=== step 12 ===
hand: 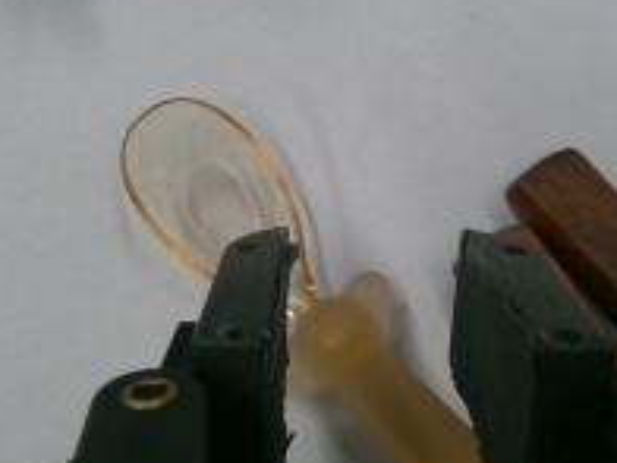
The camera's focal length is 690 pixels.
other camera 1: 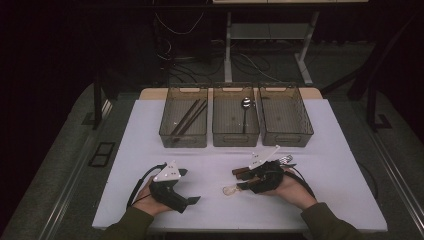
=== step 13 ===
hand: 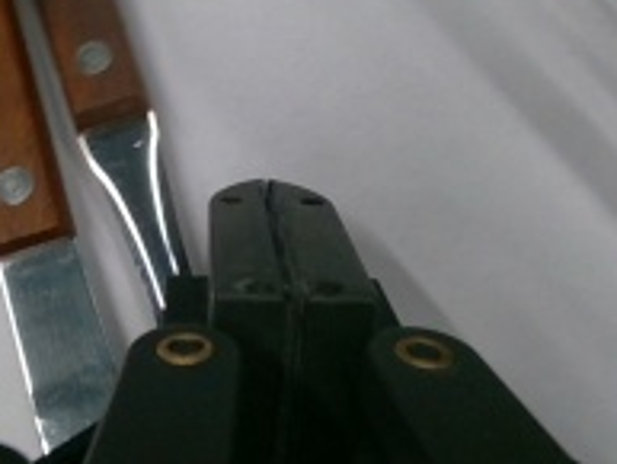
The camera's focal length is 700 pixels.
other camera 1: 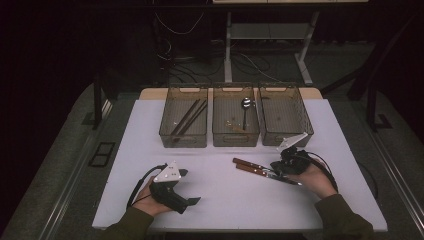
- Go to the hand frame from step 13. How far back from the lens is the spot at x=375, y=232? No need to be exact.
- 116 mm
